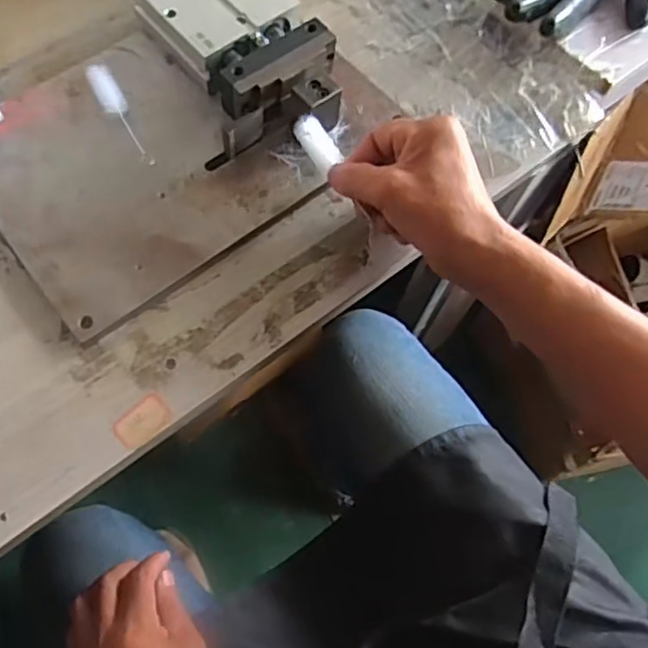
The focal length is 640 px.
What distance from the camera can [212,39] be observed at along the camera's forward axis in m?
0.498

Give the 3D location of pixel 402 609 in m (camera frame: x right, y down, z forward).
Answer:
(0.062, 0.234, 0.533)

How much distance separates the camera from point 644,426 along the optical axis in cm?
39.8

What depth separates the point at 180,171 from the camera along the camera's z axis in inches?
19.11

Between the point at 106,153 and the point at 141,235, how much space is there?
0.083 meters

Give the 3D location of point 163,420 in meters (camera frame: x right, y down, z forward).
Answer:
(-0.108, 0.065, 0.416)

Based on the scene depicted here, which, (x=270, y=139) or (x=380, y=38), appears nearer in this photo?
(x=270, y=139)

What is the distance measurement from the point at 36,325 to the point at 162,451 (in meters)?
0.661

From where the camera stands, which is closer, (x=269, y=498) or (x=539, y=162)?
(x=539, y=162)

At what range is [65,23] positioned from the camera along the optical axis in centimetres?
56.8

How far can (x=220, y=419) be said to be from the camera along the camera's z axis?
1.091 metres

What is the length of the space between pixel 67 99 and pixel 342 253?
26.7 cm

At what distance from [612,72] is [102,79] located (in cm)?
41.6

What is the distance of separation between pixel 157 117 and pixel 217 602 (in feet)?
1.339

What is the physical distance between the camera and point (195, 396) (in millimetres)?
426

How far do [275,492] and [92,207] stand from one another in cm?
68.8

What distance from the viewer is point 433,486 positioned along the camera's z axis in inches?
21.21

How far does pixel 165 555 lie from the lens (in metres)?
0.505

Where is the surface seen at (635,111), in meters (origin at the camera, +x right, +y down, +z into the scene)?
(0.347, -0.241, 0.775)

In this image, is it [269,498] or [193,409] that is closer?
[193,409]

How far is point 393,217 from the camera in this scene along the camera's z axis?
0.418m

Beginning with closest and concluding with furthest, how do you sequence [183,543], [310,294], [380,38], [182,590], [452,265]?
1. [452,265]
2. [310,294]
3. [182,590]
4. [380,38]
5. [183,543]

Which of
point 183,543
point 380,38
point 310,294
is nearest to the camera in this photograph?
point 310,294
